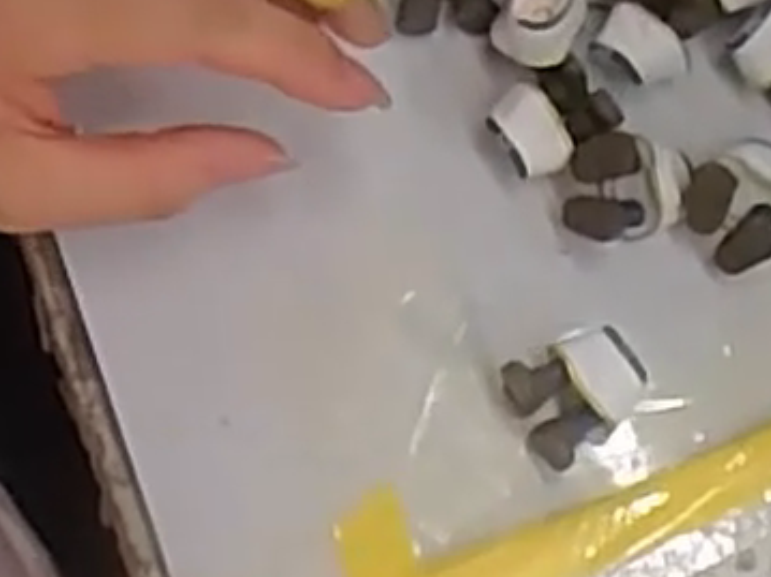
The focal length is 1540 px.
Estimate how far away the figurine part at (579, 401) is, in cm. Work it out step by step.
Opposite edges: (516, 417), (638, 357)
Real size ≈ 3.0 cm
Apparent size = √((638 - 516)² + (417 - 357)²) = 136 px
Depth = focal length × real size / apparent size = 1540 × 3.0 / 136 = 34.0 cm
